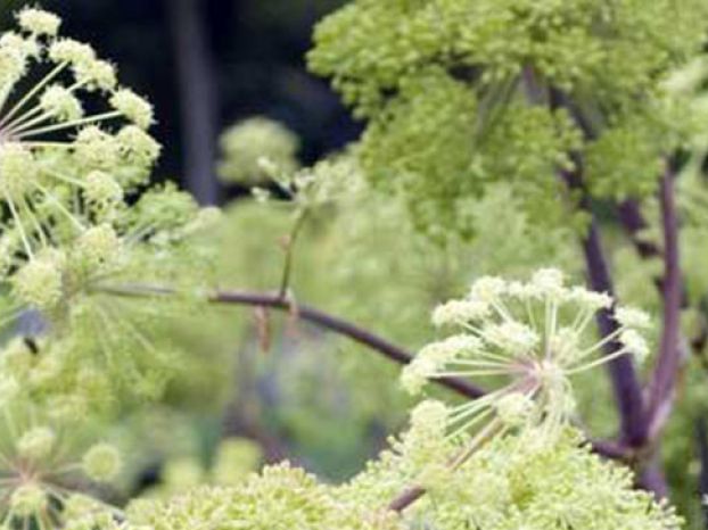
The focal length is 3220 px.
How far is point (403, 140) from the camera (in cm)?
119.1
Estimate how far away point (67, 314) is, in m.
1.144
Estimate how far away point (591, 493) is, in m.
0.956
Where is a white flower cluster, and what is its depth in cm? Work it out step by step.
Location: (528, 340)
Edge pixels: (406, 366), (649, 324)
Apparent span = sqrt((649 - 406)**2 + (366 - 324)**2) = 247 px
Real span ~ 7.6 cm
Distance = focal length * real span / apparent span = 3220 * 7.6 / 247 = 99.1 cm
